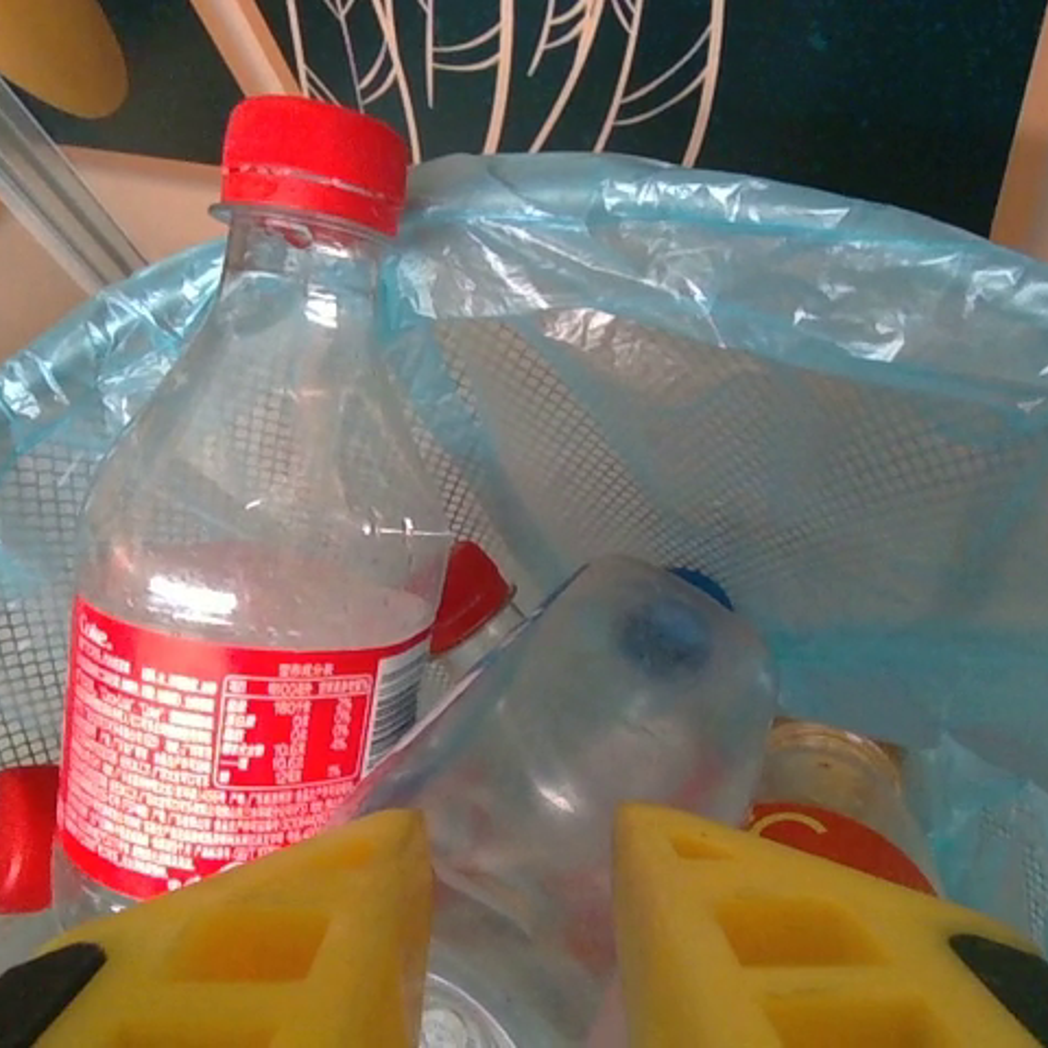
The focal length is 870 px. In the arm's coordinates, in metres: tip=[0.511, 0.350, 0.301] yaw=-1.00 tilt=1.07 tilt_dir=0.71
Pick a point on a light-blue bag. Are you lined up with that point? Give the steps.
Light-blue bag: pixel (850, 437)
Spot straight below the gripper: (557, 887)
Gap right in the picture ≈ 0.052 m
Gap up in the picture ≈ 0.071 m
Picture right, in the arm's axes = (cos(yaw), sin(yaw)) = (cos(-1.00), sin(-1.00)) = (0.540, -0.841)
Picture up, in the arm's axes = (-sin(yaw), cos(yaw)) = (0.841, 0.540)
Move = gap right × picture right + gap up × picture up = 0.052 × (0.540, -0.841) + 0.071 × (0.841, 0.540) = (0.088, -0.005) m
New position = tip + move = (0.511, 0.350) + (0.088, -0.005) = (0.599, 0.345) m
Length of the move = √(0.088² + (-0.005)²) = 0.088 m
Lined up (within 0.02 m)? 0.088 ≥ 0.02, so no
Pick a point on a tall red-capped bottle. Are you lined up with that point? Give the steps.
Tall red-capped bottle: pixel (271, 568)
Spot straight below the gripper: (557, 887)
Gap right in the picture ≈ -0.042 m
Gap up in the picture ≈ 0.048 m
Picture right, in the arm's axes = (cos(yaw), sin(yaw)) = (cos(-1.00), sin(-1.00)) = (0.540, -0.841)
Picture up, in the arm's axes = (-sin(yaw), cos(yaw)) = (0.841, 0.540)
Move = gap right × picture right + gap up × picture up = -0.042 × (0.540, -0.841) + 0.048 × (0.841, 0.540) = (0.018, 0.061) m
New position = tip + move = (0.511, 0.350) + (0.018, 0.061) = (0.529, 0.411) m
Length of the move = √(0.018² + 0.061²) = 0.064 m
Lined up (within 0.02 m)? 0.064 ≥ 0.02, so no
